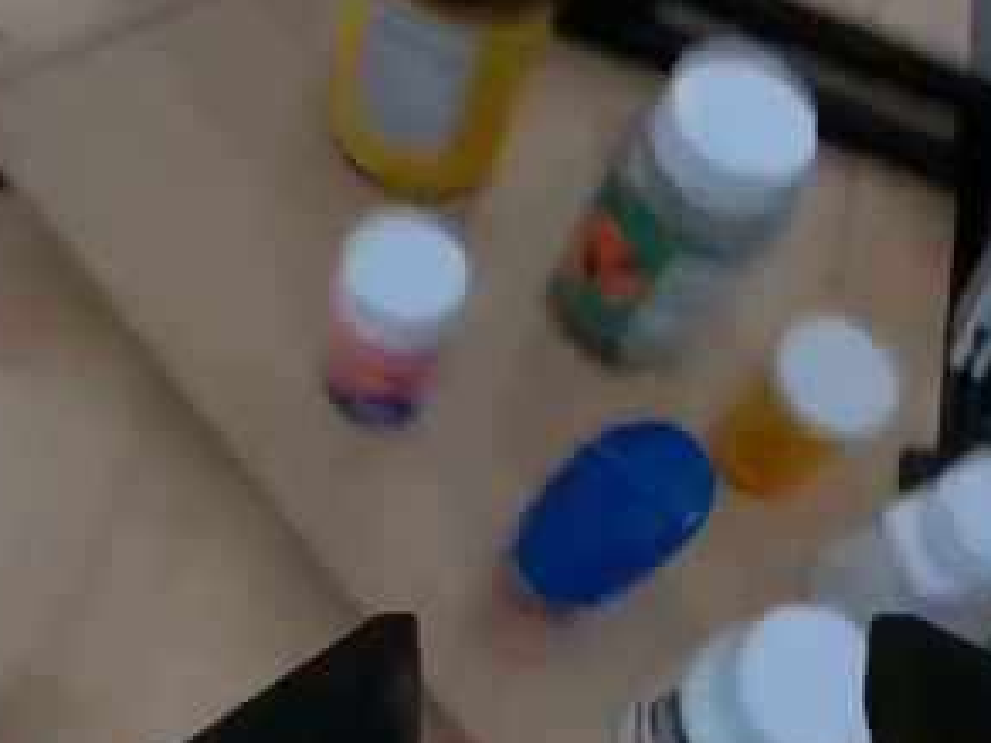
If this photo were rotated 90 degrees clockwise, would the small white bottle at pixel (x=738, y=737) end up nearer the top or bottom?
bottom
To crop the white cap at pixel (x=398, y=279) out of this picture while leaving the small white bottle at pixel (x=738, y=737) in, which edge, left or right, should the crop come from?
left
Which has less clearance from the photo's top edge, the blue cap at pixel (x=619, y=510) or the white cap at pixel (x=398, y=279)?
the white cap
